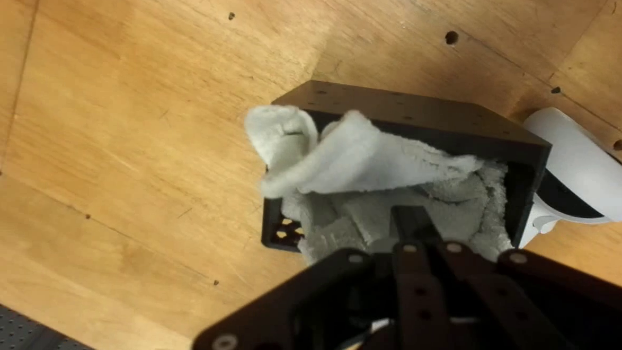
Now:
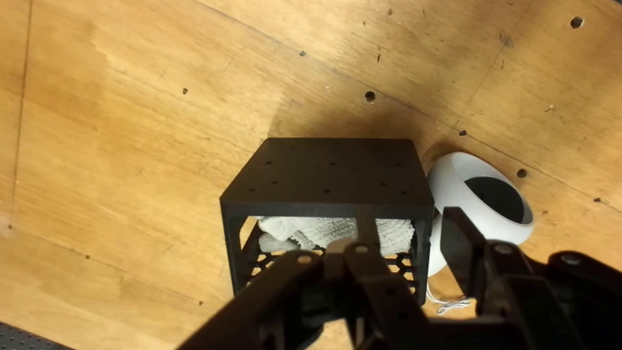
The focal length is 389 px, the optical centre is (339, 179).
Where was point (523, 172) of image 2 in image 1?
[620, 144]
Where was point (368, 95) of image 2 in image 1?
[450, 35]
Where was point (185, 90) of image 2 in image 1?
[231, 16]
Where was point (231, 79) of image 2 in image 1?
[289, 5]
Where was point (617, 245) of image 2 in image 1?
out of view
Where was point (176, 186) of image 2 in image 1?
[205, 135]
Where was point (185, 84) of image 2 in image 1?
[232, 8]
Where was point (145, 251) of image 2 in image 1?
[157, 213]
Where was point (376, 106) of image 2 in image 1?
[458, 51]
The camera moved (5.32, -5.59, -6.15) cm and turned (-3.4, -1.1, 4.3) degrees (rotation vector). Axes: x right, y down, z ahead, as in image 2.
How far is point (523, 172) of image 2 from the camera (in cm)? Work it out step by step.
In image 1: (620, 144)
Lens distortion: small
Without the rotation = (620, 144) rotated by (3.4, 1.1, -4.3) degrees = (630, 98)
Parallax in x = 630 − 523 = 107 px
Pixels from centre = 630 − 339 = 291 px
Depth = (focal length × move right − pixels from centre × move ahead) / parallax = (389 × 5.32 − 291 × (-6.15)) / 107 = (2069.48 − (-1789.65)) / 107 = 3859.13 / 107 = 36.1 cm
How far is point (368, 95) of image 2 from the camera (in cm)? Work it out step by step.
In image 1: (450, 35)
Lens distortion: small
Without the rotation = (450, 35) rotated by (3.4, 1.1, -4.3) degrees = (449, -1)
Parallax in y = -1 − 95 = -96 px
Pixels from centre = -1 − 179 = -180 px
Depth = (focal length × move down − pixels from centre × move ahead) / parallax = (389 × (-5.59) − (-180) × (-6.15)) / (-96) = (-2174.51 − 1107) / (-96) = -3281.51 / (-96) = 34.2 cm
